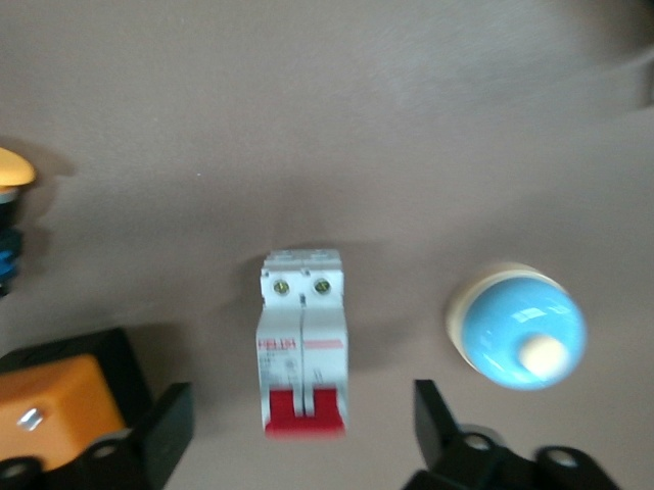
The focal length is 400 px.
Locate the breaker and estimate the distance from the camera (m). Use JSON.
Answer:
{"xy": [301, 348], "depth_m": 0.154}

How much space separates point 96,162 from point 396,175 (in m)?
0.151

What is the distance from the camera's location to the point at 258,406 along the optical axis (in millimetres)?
235

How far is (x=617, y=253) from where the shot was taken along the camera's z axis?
215 millimetres

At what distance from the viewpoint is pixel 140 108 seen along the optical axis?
18.9cm

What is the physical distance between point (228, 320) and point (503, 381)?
14.7cm

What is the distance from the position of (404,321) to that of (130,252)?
15.3 centimetres

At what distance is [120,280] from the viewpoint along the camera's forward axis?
0.695ft

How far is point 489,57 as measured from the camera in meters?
0.187

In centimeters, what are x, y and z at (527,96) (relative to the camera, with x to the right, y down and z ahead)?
(9.7, -7.4, 19.2)

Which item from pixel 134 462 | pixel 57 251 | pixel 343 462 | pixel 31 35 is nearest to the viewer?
pixel 134 462

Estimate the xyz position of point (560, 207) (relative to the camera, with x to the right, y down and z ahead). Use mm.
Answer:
(122, -21, 208)

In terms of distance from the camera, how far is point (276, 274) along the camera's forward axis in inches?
6.66

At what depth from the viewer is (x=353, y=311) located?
0.722 ft

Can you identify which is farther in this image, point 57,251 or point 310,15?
point 57,251

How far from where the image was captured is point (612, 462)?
9.96 inches

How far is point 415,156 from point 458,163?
0.022 meters

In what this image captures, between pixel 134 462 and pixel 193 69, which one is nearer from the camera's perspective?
pixel 134 462

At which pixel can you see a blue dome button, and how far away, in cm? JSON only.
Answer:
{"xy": [516, 338], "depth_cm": 18.5}
